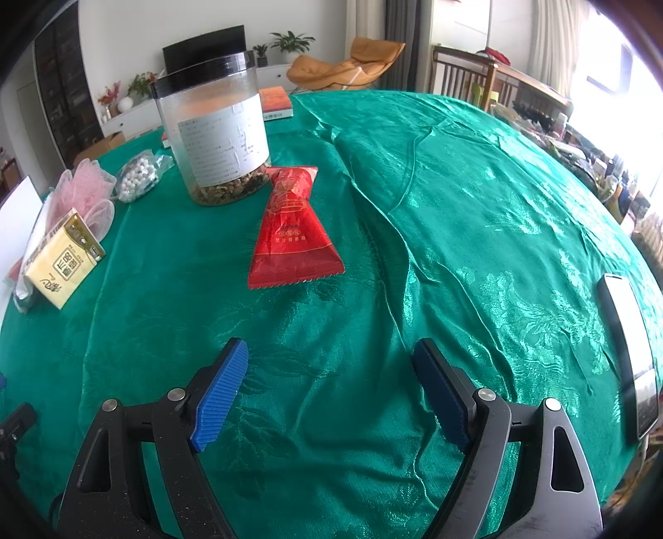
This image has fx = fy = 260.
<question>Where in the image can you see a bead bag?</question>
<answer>(x=141, y=176)</answer>
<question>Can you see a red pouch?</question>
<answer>Yep.</answer>
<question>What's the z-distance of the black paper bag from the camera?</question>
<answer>Not visible.</answer>
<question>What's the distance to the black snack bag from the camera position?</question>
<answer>Black snack bag not found.</answer>
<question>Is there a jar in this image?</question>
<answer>Yep.</answer>
